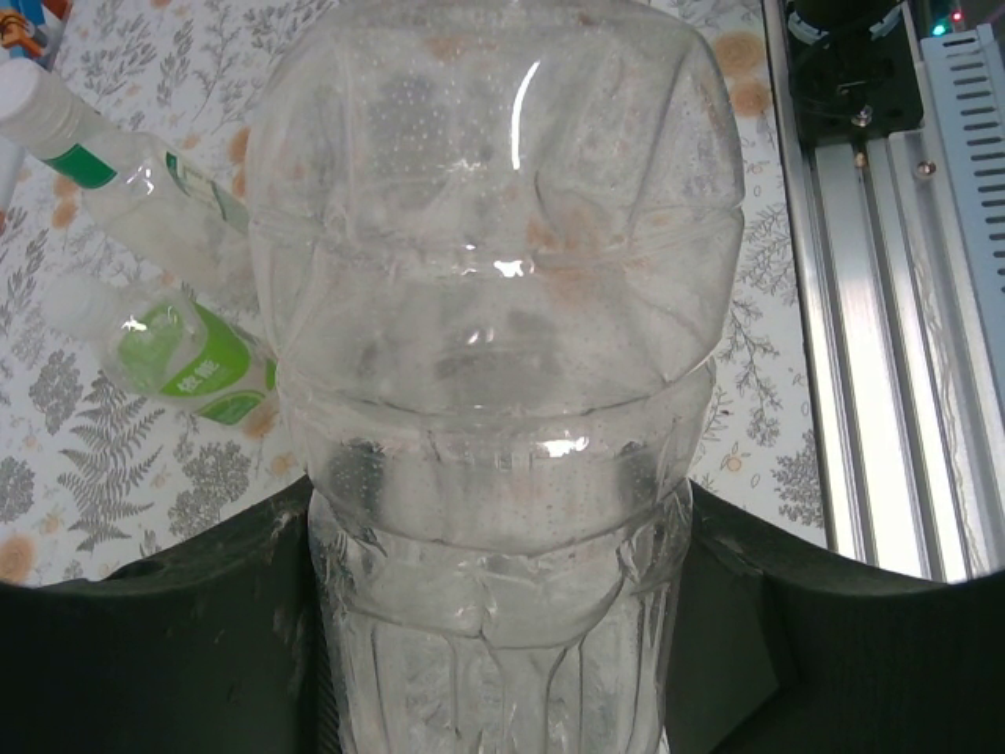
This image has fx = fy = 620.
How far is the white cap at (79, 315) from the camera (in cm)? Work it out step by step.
Actual size: about 3.2 cm
Opposite edges: (72, 335), (94, 279)
Size in pixels = sqrt((94 - 72)^2 + (335 - 279)^2) = 60 px
Distance = focal length * actual size / size in pixels = 620 * 3.2 / 60 = 33.1 cm
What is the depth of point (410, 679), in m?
0.10
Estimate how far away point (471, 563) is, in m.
0.10
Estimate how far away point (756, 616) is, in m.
0.07
